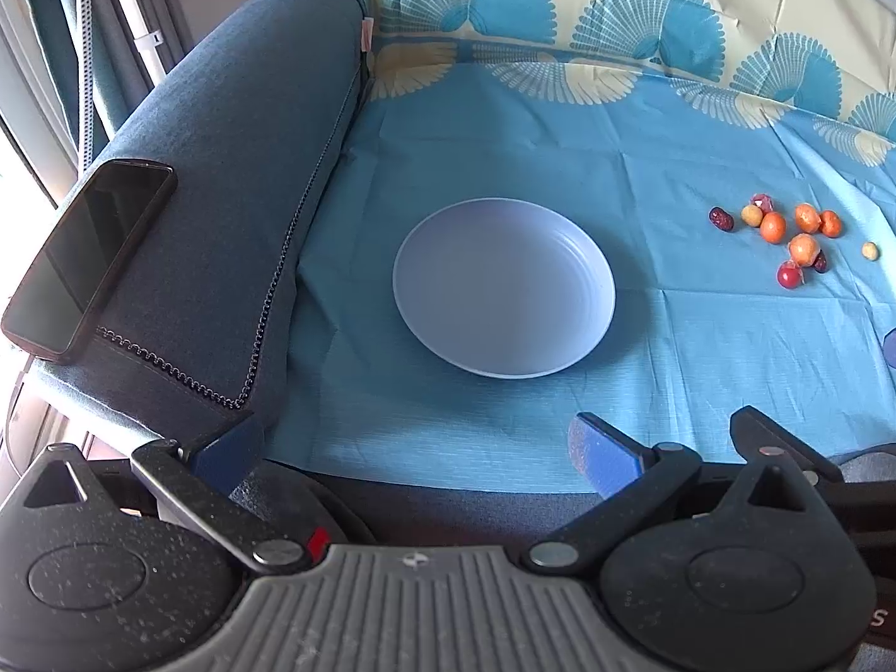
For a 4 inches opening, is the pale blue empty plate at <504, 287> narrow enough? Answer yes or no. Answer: No
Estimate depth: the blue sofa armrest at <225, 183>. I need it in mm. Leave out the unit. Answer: 341
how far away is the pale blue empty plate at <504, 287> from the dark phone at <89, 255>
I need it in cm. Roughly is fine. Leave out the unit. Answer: 34
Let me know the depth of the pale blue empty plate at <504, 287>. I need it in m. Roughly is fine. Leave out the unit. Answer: 0.42
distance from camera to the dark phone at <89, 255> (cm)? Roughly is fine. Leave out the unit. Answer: 25
